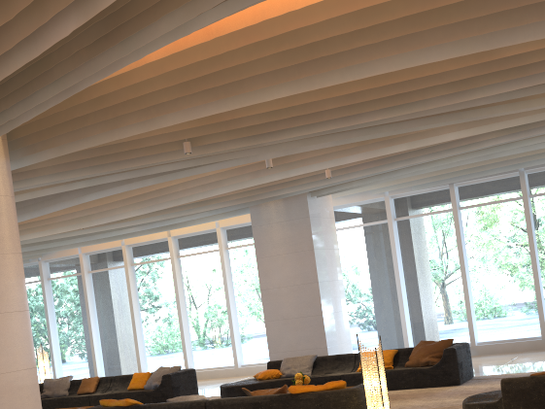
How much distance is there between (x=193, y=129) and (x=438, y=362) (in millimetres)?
5383

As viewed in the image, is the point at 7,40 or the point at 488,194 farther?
the point at 488,194

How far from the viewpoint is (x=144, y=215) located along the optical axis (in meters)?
17.0

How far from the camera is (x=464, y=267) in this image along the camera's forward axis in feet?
57.6

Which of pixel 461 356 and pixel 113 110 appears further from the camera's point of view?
pixel 461 356

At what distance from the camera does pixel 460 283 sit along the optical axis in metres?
17.8

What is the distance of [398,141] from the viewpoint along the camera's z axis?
12.4 meters

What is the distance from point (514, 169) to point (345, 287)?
4.41 m

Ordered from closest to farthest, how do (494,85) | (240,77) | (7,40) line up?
(7,40) → (240,77) → (494,85)

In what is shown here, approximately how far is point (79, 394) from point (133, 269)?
5444 millimetres

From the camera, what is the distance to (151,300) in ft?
69.4

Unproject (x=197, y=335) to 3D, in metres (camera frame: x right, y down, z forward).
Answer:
(-1.80, 3.16, 20.52)

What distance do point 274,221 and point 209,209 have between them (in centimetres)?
131

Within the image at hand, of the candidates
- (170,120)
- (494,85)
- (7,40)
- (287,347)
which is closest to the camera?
(7,40)

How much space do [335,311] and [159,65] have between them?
964 centimetres

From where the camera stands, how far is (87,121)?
892 centimetres

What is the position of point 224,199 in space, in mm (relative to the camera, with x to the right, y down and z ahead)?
(-888, -84, 16084)

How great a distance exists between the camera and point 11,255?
9096mm

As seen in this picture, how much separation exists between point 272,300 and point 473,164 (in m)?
4.65

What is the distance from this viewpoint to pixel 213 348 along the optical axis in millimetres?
20321

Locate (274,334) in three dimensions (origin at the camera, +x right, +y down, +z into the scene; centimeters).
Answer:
(4, 254, 1667)

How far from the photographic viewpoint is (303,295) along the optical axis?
1644cm

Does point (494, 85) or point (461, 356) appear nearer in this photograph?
point (494, 85)
